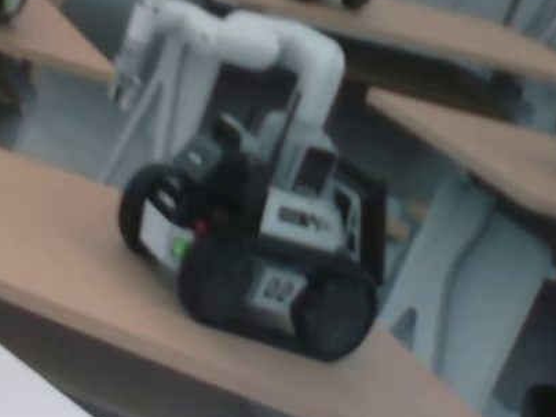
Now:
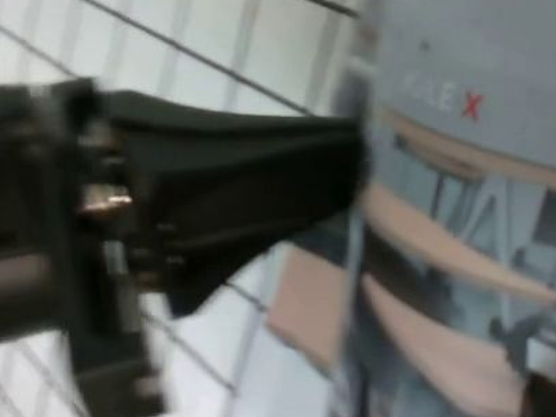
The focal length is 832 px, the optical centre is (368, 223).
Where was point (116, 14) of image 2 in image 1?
out of view
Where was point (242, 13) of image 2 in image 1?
out of view
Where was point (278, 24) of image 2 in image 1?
out of view
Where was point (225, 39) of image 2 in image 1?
out of view
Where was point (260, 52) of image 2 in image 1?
out of view
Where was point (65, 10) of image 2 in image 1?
out of view
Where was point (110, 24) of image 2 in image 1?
out of view
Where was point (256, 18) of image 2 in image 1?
out of view
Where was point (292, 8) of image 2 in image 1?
out of view
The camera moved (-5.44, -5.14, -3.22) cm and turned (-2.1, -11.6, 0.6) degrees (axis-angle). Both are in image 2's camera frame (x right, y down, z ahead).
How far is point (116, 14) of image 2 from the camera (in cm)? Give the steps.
Match in image 1: out of view, so can't triangulate
Depth ≈ 42.6 cm
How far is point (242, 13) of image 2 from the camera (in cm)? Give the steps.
Match in image 1: out of view, so can't triangulate
Depth ≈ 35.2 cm
